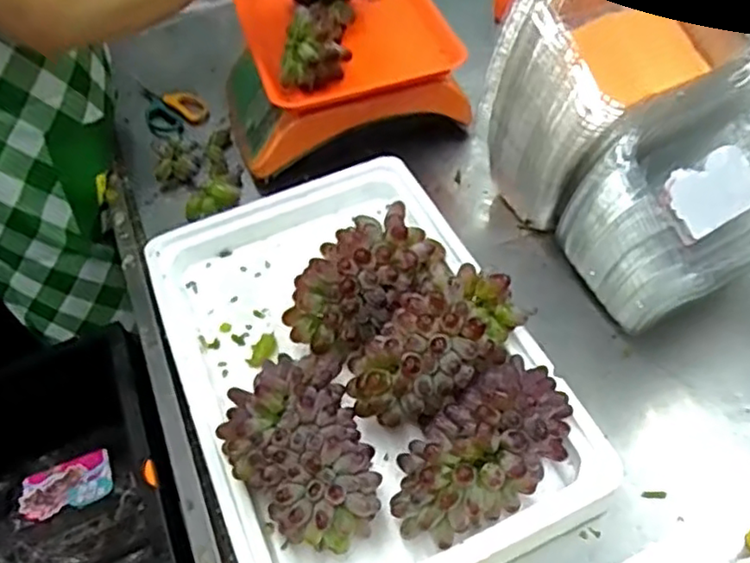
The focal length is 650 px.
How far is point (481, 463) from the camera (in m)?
0.481
